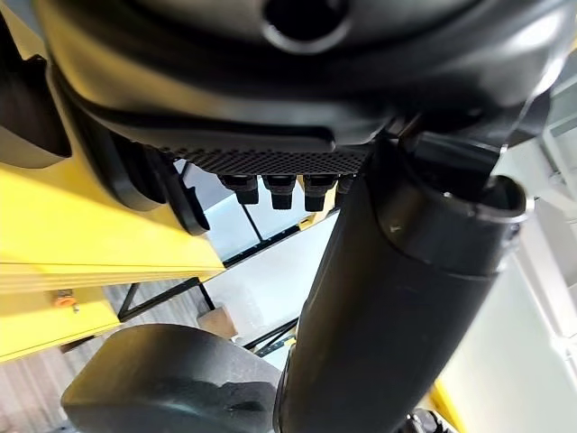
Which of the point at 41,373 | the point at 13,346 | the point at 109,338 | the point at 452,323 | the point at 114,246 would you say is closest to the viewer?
the point at 452,323

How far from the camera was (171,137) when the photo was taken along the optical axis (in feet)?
0.204

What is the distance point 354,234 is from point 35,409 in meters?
1.013

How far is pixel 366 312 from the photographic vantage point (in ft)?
0.231

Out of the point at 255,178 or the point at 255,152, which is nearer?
the point at 255,152

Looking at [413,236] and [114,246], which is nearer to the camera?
[413,236]

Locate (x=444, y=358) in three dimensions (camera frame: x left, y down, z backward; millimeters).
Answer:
(-39, 35, -73)

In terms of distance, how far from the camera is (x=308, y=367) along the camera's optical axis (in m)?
0.088

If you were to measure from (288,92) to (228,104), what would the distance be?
0.012 meters

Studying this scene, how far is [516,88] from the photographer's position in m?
0.046

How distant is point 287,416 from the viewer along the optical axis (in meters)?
0.105

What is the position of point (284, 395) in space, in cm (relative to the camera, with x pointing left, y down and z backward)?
(0.7, 6.6, -10.7)

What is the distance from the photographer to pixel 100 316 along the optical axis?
815 millimetres

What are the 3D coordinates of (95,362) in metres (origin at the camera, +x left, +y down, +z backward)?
(0.175, 0.113, -0.228)

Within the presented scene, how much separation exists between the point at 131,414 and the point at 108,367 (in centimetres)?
9.4

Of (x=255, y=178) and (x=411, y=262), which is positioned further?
(x=255, y=178)

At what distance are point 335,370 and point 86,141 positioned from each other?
0.571 metres

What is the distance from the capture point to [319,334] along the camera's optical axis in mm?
81

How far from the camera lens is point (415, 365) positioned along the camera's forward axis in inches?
2.90

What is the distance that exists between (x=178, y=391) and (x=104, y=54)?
0.161m

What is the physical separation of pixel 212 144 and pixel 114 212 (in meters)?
0.452

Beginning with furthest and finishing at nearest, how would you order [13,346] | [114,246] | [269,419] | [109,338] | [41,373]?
[41,373] > [13,346] > [114,246] > [109,338] > [269,419]

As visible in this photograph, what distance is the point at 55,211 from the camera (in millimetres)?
307
